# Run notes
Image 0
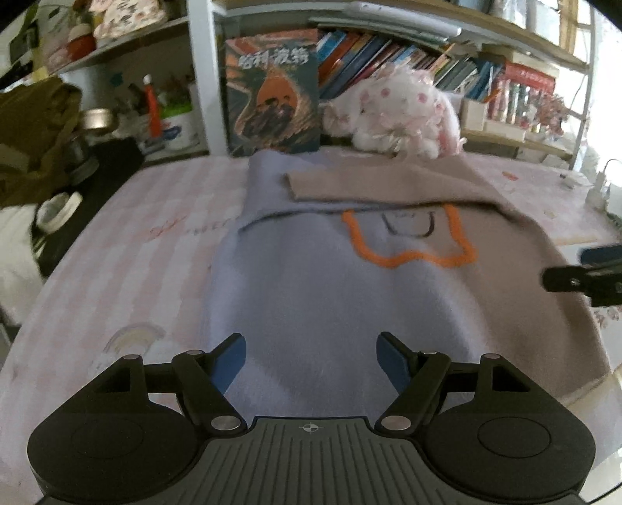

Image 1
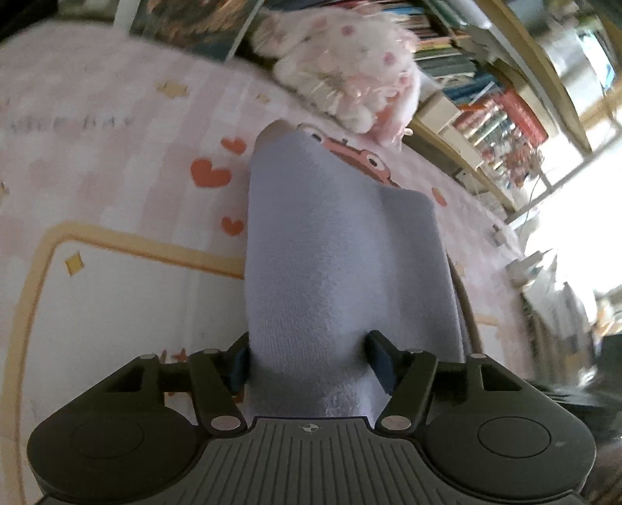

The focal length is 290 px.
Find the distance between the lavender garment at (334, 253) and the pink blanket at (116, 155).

about 6.8 inches

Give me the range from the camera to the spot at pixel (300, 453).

about 2.0 inches

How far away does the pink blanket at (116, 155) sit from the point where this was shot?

about 6.6 inches

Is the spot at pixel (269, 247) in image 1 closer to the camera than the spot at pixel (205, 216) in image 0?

yes

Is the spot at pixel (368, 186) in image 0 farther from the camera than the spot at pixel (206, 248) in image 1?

yes

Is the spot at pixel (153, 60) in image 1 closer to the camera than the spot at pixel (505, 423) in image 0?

no

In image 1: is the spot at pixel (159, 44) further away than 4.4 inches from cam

yes

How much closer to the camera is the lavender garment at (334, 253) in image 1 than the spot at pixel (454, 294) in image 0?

2.8 inches

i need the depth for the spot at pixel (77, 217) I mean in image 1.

about 5.3 inches

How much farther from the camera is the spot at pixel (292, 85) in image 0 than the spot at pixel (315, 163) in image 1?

9.4 inches

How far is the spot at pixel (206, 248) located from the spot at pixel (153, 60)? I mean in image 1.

about 10.4 inches

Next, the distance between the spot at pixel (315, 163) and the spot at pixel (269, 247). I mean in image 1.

about 2.9 inches

